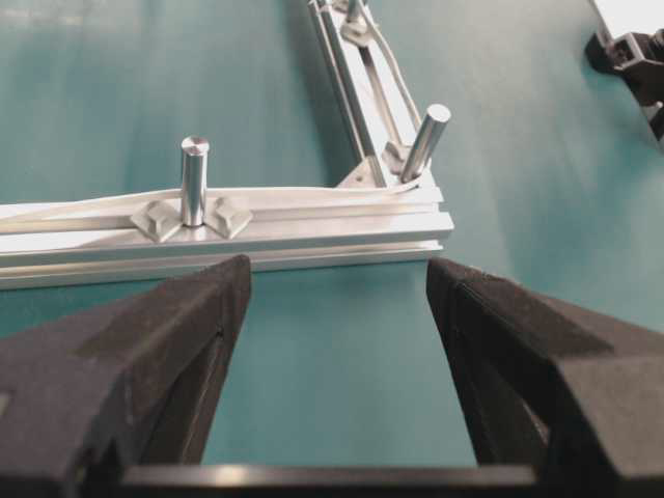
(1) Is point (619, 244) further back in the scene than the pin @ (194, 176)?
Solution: yes
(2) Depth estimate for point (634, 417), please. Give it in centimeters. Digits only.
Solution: 8.7
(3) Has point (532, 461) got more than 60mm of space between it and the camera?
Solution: yes
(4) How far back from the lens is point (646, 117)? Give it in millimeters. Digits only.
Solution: 525
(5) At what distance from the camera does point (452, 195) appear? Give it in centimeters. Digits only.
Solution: 42.9
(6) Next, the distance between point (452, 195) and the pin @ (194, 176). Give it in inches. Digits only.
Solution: 7.5
